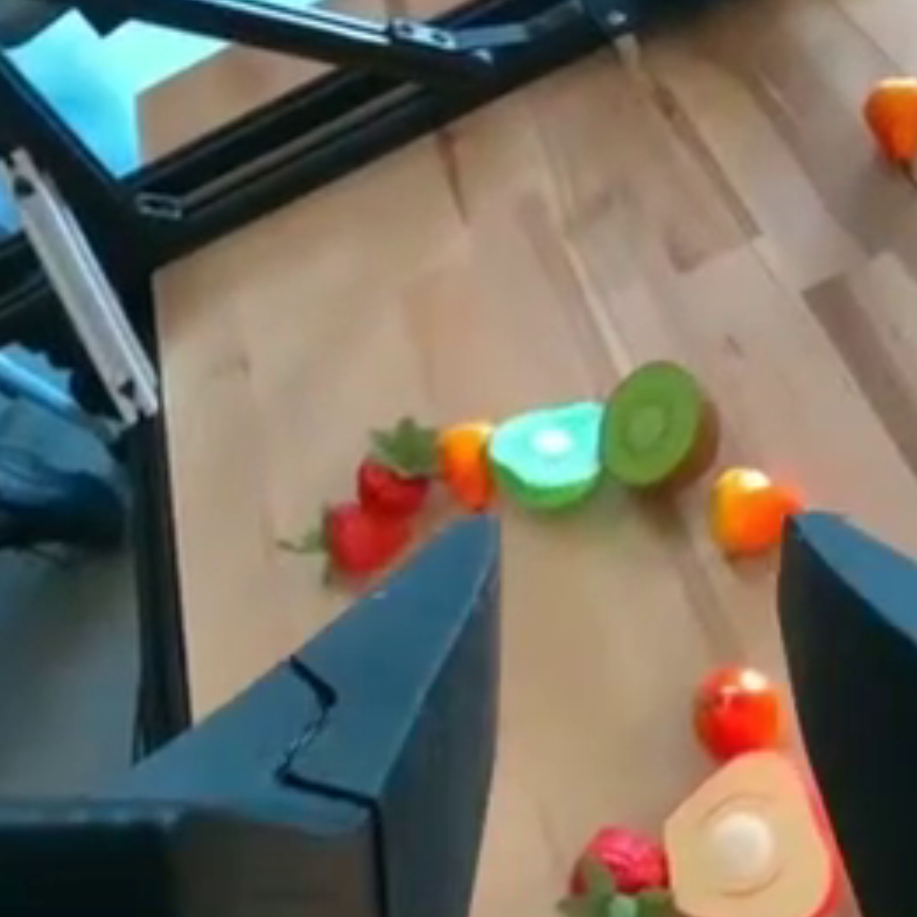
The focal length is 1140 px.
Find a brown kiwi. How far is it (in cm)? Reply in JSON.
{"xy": [663, 428], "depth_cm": 44.5}
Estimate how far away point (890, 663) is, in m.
0.079
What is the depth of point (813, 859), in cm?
33.8
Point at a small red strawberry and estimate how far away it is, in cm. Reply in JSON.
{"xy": [400, 463], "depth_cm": 48.7}
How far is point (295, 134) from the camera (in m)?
0.676
